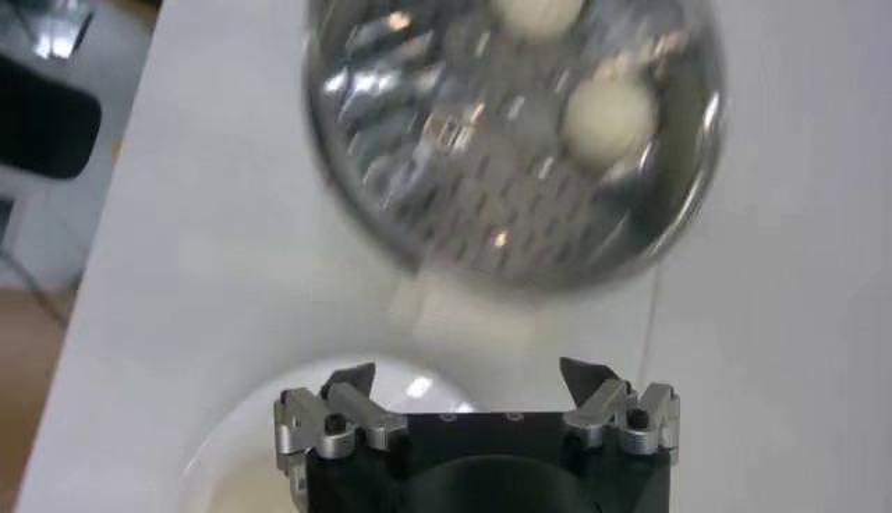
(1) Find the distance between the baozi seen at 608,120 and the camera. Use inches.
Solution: roughly 13.9 inches
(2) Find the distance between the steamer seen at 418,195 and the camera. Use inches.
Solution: roughly 13.1 inches
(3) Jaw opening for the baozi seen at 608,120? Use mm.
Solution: roughly 75 millimetres
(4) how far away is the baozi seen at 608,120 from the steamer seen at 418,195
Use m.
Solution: roughly 0.158 metres
